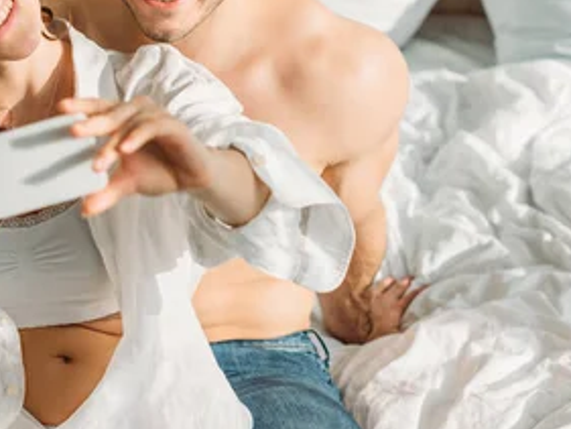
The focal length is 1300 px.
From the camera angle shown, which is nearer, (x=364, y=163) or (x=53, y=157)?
(x=53, y=157)

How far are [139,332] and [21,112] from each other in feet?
0.92

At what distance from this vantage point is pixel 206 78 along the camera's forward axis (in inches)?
50.7

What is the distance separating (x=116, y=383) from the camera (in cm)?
123

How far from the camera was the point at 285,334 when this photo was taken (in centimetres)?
152

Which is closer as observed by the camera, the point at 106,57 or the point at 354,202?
the point at 106,57

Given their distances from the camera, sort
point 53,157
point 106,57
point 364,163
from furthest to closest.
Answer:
1. point 364,163
2. point 106,57
3. point 53,157

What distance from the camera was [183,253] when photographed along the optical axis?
4.01ft

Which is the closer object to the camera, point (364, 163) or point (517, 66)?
point (364, 163)

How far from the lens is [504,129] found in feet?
6.73

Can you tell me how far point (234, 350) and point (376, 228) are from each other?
0.32m

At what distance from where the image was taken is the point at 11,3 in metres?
1.24

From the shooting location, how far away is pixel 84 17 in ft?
5.23

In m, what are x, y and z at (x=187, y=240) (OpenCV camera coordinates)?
(-0.09, 0.02, 1.21)

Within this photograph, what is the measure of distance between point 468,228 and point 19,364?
31.0 inches

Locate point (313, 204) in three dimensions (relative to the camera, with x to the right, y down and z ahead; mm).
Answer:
(25, -9, 1151)

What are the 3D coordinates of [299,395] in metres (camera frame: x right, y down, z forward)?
(0.01, 0.19, 1.38)

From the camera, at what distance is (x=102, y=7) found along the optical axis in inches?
62.8

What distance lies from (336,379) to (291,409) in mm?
239

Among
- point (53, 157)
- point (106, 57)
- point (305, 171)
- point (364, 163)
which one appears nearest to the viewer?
point (53, 157)

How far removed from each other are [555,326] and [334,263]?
534 millimetres

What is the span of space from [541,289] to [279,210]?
0.68 metres

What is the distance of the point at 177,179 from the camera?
1029mm
